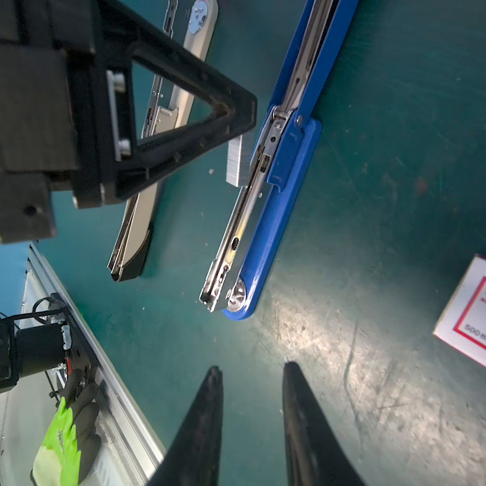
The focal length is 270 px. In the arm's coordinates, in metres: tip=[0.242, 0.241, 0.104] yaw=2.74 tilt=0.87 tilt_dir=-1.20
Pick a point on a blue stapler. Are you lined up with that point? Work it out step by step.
Blue stapler: pixel (282, 156)
Going straight down, the gripper lands at: (343, 325)
Gap right in the picture ≈ -0.024 m
Gap up in the picture ≈ 0.098 m
Picture right, in the arm's axes = (cos(yaw), sin(yaw)) = (cos(2.74), sin(2.74)) = (-0.920, 0.391)
Picture up, in the arm's axes = (-sin(yaw), cos(yaw)) = (-0.391, -0.920)
Move = gap right · picture right + gap up · picture up = -0.024 · (-0.920, 0.391) + 0.098 · (-0.391, -0.920) = (-0.016, -0.100) m
Target = tip + move = (0.242, 0.241) + (-0.016, -0.100) = (0.226, 0.141) m
Distance to move = √((-0.016)² + (-0.100)²) = 0.101 m
Lined up (within 0.02 m)? 0.101 ≥ 0.02, so no
